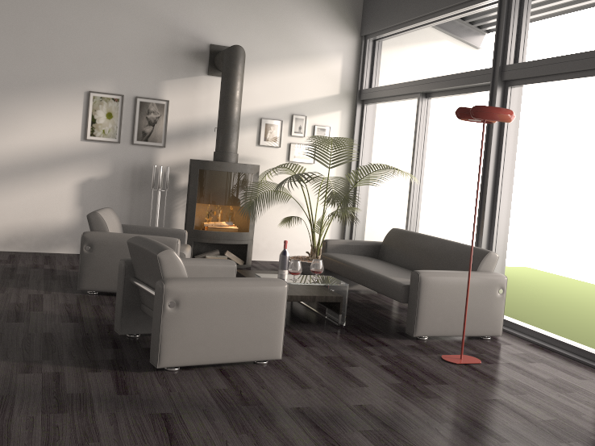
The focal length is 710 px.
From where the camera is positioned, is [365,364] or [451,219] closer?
[365,364]

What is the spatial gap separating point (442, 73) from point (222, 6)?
323 cm

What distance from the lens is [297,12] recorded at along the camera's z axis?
9.14 metres

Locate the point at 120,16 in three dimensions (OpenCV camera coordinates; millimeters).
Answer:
(-2092, -2443, 8447)

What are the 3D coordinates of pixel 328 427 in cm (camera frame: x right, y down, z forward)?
(15, 101, 356)

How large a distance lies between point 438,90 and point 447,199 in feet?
9.15

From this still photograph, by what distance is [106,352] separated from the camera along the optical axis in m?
4.57

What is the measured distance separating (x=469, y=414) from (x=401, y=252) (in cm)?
322

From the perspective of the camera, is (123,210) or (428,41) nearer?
(123,210)

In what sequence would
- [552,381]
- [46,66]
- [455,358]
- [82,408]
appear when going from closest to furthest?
[82,408], [552,381], [455,358], [46,66]

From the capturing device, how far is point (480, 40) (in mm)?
10052

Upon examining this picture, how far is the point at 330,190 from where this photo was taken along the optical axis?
956cm

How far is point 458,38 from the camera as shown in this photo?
988cm

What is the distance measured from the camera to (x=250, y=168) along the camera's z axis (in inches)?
333

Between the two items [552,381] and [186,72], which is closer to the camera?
[552,381]

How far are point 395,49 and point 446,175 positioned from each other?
75.7 inches

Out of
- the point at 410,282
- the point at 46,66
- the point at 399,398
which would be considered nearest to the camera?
the point at 399,398

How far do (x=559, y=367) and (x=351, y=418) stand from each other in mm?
2106

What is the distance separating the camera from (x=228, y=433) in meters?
3.39

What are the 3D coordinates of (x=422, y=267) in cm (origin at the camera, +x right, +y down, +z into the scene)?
(116, 41, 662)

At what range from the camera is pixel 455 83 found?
7211 millimetres

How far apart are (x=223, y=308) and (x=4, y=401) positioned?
130 cm

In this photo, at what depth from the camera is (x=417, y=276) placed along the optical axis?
552cm
